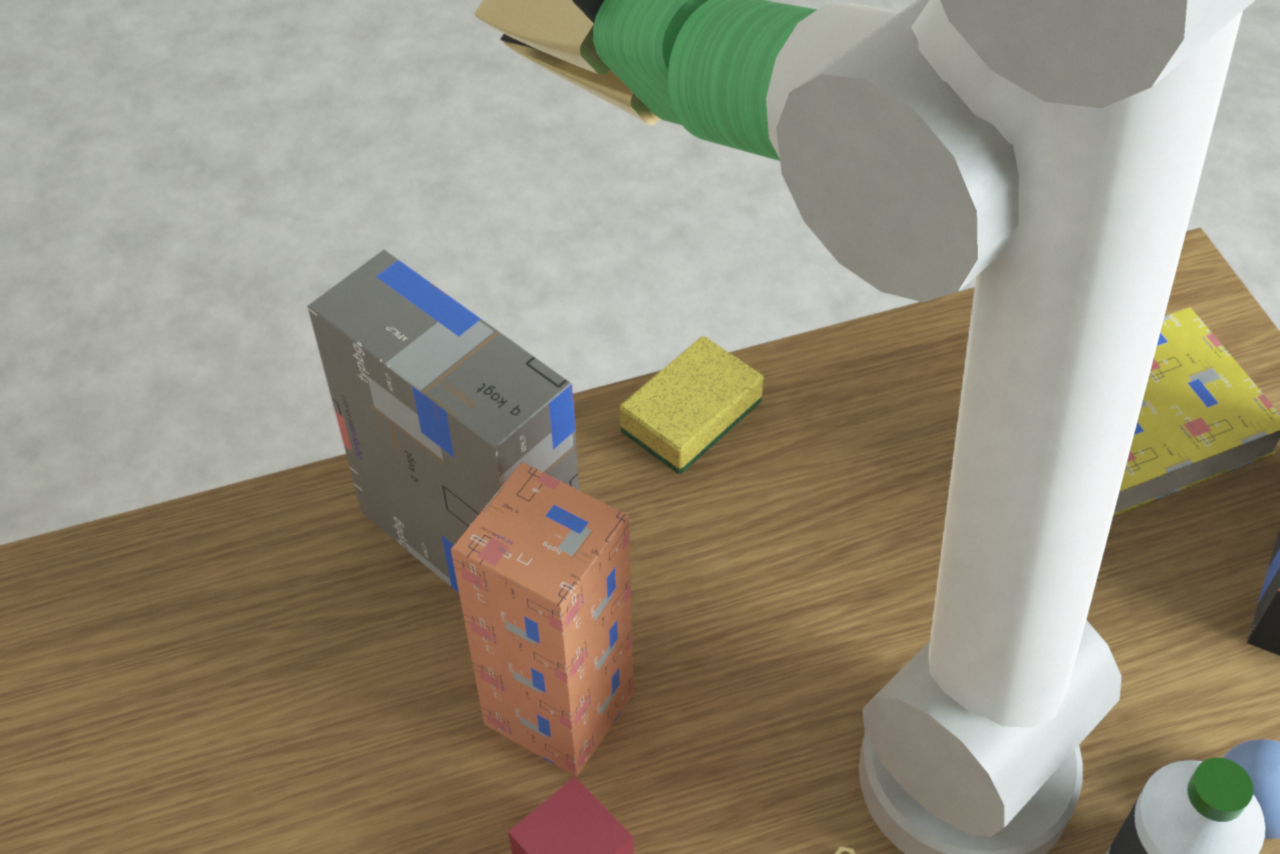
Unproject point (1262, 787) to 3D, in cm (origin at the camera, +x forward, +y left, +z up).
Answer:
(90.3, -35.2, -20.4)

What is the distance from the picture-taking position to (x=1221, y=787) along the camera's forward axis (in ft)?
2.686

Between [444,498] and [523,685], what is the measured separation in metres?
0.125

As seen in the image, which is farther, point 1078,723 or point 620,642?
point 620,642

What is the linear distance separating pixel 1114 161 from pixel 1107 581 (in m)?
0.558

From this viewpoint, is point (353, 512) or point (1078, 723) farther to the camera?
point (353, 512)

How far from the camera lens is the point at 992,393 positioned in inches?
25.89

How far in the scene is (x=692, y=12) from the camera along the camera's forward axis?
698 millimetres

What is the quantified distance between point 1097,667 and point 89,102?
209.5 centimetres

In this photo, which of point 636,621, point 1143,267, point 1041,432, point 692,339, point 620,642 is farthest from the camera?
point 692,339

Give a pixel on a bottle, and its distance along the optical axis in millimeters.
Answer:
(1194, 812), 828 millimeters

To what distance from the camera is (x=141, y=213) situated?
7.765 ft

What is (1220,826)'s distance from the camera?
824 mm

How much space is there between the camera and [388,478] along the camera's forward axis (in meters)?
1.002

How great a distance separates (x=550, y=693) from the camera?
35.21 inches

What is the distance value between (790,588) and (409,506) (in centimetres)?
25.3

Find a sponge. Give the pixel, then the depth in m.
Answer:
(691, 404), 1.102 m

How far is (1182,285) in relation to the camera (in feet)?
3.950

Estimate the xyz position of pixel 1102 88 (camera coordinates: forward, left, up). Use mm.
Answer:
(498, -144, 106)
